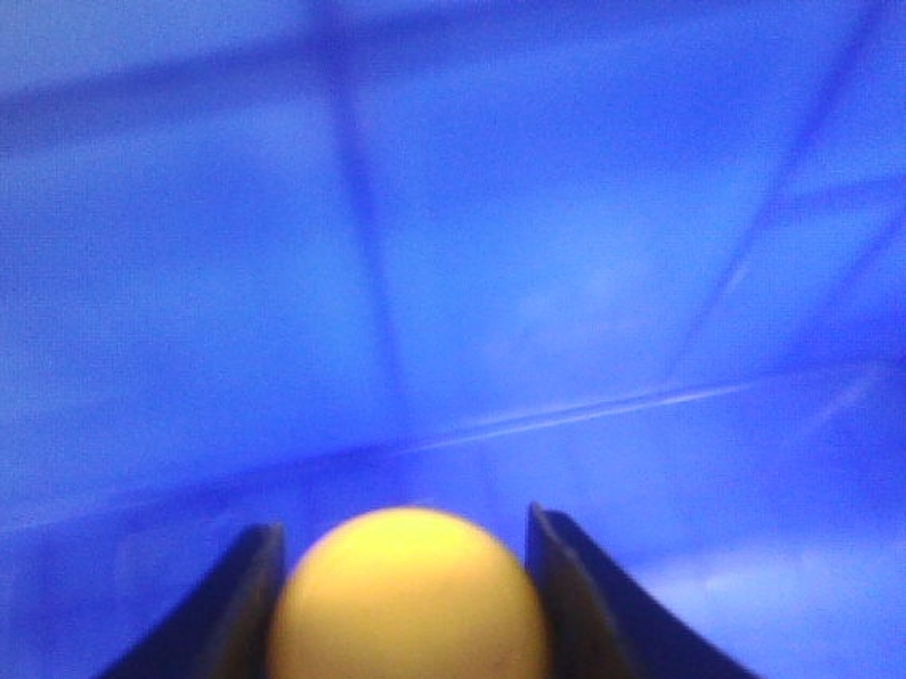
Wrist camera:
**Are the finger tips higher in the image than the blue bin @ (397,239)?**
no

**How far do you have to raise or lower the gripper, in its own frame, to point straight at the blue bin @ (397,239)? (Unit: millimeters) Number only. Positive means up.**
47

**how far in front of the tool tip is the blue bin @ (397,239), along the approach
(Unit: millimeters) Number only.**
19

